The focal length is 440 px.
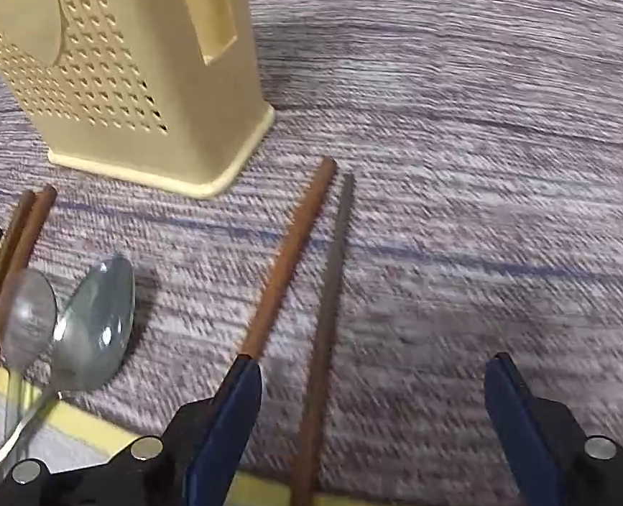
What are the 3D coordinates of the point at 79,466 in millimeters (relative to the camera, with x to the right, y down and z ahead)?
(-85, 75, 128)

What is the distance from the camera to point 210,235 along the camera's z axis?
0.574 ft

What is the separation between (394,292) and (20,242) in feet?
0.59

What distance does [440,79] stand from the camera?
0.692ft

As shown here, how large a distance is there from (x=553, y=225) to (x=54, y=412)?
20.5 centimetres

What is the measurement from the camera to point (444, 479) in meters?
0.11

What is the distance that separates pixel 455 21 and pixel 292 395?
0.24m

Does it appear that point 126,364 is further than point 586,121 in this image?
No

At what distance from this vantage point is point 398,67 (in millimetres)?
220

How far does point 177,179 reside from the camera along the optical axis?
0.617 feet

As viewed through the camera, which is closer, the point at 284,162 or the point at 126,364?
the point at 126,364

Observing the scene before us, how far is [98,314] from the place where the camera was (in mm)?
142

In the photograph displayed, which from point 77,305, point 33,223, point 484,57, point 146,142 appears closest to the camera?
point 77,305

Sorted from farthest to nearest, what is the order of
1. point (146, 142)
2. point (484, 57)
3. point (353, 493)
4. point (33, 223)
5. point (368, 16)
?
point (368, 16) > point (484, 57) > point (33, 223) > point (146, 142) > point (353, 493)

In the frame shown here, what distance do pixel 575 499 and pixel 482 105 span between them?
7.10 inches

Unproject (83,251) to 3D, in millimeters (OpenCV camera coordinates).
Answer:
(-104, -1, 182)

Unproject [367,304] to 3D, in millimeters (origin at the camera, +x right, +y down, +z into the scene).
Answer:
(19, 17, 148)

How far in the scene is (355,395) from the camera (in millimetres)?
131

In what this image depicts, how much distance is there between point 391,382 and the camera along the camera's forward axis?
131mm

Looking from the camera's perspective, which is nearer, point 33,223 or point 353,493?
point 353,493

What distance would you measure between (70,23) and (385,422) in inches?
6.66

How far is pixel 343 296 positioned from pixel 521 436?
0.267 feet

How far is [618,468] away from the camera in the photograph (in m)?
0.06
